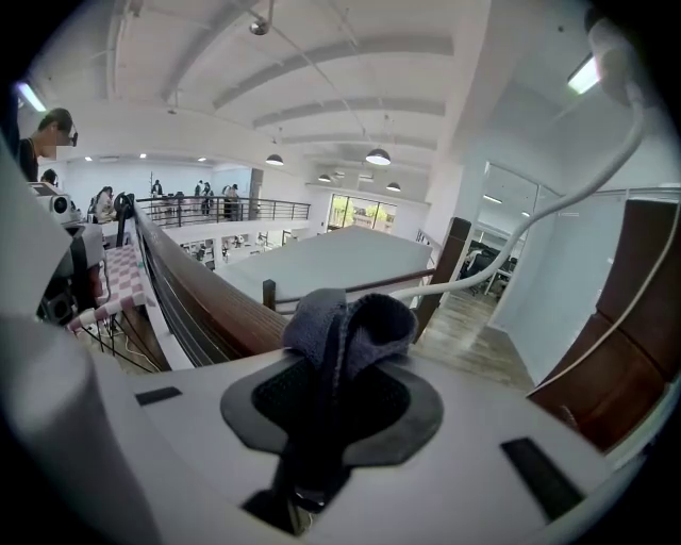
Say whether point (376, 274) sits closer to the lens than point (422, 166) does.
Yes

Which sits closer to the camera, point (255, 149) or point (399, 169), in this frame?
point (255, 149)

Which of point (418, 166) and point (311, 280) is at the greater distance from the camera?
point (418, 166)

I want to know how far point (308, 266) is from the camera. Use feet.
6.7

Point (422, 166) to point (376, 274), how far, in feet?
17.1

